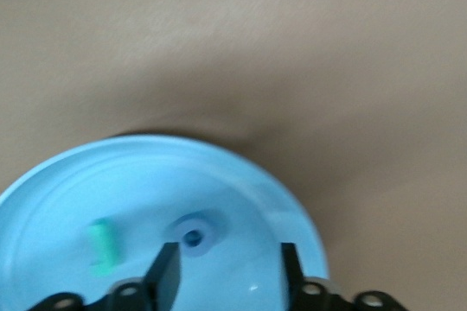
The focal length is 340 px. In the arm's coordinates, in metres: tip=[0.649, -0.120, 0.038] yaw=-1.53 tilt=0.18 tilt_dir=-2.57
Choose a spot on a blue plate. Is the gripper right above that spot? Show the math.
Blue plate: pixel (83, 224)
Going straight down, the gripper lands at: (226, 223)
Gap right in the image ≈ -0.082 m
Gap up in the image ≈ 0.004 m
Image right, in the arm's axes = (cos(yaw), sin(yaw)) = (cos(-1.53), sin(-1.53)) = (0.041, -0.999)
Image up, in the arm's axes = (-sin(yaw), cos(yaw)) = (0.999, 0.041)
Move = gap right × image right + gap up × image up = -0.082 × (0.041, -0.999) + 0.004 × (0.999, 0.041) = (0.001, 0.082) m
Goal = tip + move = (0.649, -0.120) + (0.001, 0.082) = (0.650, -0.038) m
Length of the move = √(0.001² + 0.082²) = 0.082 m
Lined up (within 0.02 m)? 0.082 ≥ 0.02, so no
